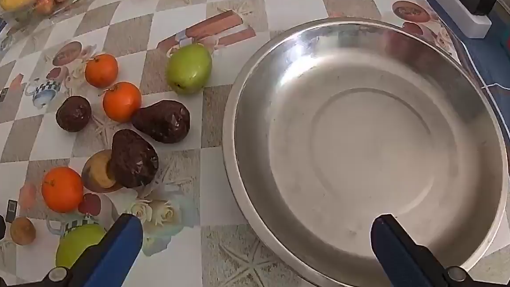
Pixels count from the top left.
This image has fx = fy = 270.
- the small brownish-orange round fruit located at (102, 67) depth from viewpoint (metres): 0.226
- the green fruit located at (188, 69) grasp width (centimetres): 3.7
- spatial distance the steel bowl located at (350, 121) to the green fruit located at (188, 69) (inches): 5.3
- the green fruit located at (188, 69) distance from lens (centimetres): 20.5
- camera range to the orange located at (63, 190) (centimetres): 16.7
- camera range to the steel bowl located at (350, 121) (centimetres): 20.9
